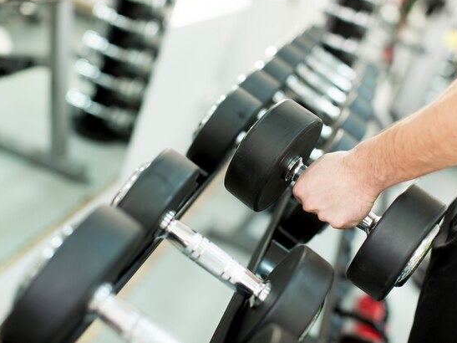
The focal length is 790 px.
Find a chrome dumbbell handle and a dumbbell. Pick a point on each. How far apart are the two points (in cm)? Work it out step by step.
Chrome dumbbell handle: at (215, 260), depth ≈ 100.9 cm
Dumbbell: at (260, 294), depth ≈ 99.1 cm
Gap in the image plane ≈ 7.0 cm
Depth gap = 100.9 - 99.1 = 1.8 cm
Distance = √(gap in the image plane² + depth gap²) = √(7.0² + 1.8²) = 7.2 cm
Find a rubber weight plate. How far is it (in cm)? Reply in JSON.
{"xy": [394, 242], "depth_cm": 102.9}
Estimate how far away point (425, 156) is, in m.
0.986
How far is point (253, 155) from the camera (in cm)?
104.3
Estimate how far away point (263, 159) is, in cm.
104.0
